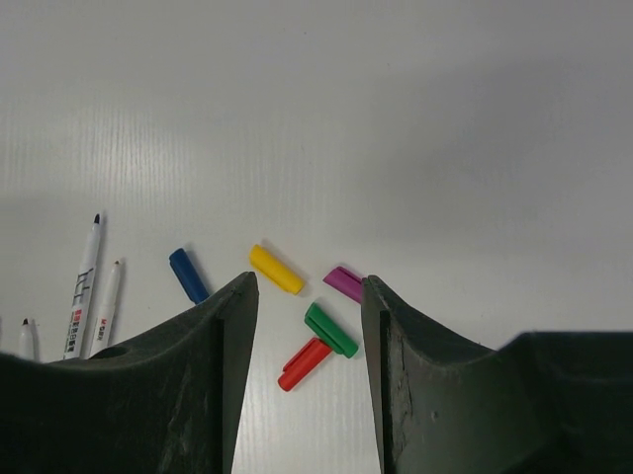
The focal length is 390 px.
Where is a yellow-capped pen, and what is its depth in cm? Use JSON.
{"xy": [262, 259], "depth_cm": 25.5}
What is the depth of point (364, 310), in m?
0.137
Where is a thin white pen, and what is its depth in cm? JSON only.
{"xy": [84, 281], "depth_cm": 26.9}
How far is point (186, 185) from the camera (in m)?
0.270
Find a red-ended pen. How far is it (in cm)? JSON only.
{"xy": [315, 351], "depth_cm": 25.1}
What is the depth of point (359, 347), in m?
0.255
